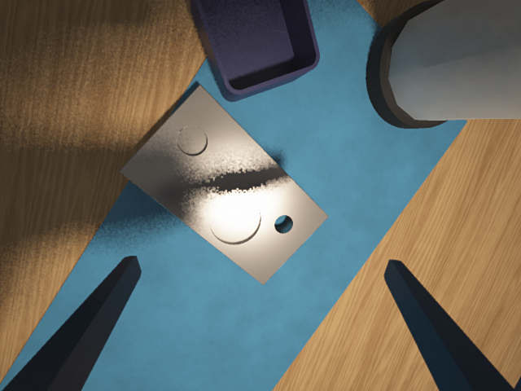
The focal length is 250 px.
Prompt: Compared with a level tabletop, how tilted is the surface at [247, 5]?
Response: Approximately 0 degrees

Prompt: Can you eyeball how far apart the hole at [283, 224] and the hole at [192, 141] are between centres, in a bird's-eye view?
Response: Approximately 92 mm

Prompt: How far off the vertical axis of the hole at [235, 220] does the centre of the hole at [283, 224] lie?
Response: Approximately 38 mm

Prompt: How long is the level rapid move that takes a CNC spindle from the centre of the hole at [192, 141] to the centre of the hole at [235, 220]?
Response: Approximately 65 mm

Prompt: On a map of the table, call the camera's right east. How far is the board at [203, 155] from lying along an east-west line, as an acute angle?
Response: Approximately 45 degrees

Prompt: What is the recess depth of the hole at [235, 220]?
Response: Approximately 4 mm

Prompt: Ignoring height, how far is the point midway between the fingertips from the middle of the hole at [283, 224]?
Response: Approximately 42 mm

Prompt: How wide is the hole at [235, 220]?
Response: Approximately 39 mm

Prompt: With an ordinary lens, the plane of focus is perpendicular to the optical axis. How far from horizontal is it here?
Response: Approximately 18 degrees

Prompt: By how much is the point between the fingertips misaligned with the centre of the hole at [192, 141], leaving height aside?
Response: Approximately 55 mm

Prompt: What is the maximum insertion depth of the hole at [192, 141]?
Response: Approximately 4 mm

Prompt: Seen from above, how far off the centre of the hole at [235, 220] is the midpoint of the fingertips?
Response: Approximately 11 mm

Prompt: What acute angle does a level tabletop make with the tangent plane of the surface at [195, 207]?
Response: Approximately 0 degrees

